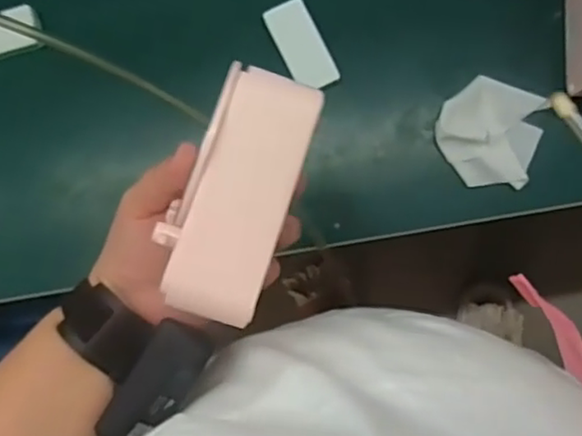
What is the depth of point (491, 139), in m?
0.605
